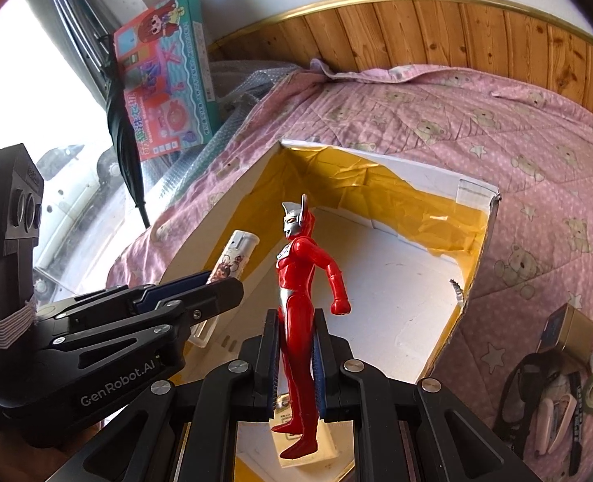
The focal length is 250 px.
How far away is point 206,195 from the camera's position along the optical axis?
45.2 centimetres

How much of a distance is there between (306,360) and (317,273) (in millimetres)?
195

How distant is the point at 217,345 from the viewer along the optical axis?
0.893 feet

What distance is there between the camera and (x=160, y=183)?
65.4 cm

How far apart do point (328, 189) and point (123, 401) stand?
0.278 metres

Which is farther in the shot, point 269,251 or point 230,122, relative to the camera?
point 230,122

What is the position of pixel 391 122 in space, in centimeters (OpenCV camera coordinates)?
(16.3, -20.5, 38.4)

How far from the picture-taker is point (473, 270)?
4.60 inches

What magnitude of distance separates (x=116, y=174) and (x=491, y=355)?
182.08 inches

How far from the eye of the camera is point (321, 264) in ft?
0.351

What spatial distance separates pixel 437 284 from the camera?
23.3cm

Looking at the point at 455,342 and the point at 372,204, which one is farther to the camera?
the point at 372,204

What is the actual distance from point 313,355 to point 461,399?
7.32 inches

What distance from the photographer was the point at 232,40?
0.616m

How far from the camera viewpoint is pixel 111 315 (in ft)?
0.397

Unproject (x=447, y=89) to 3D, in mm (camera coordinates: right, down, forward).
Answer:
(309, -312, 383)

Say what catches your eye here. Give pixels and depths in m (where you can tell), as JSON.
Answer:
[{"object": "pink bear-print quilt", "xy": [501, 135]}, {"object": "gold tin", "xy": [575, 328]}, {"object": "small yellow paper packet", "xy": [328, 440], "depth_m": 0.168}]

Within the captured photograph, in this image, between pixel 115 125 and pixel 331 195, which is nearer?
pixel 331 195
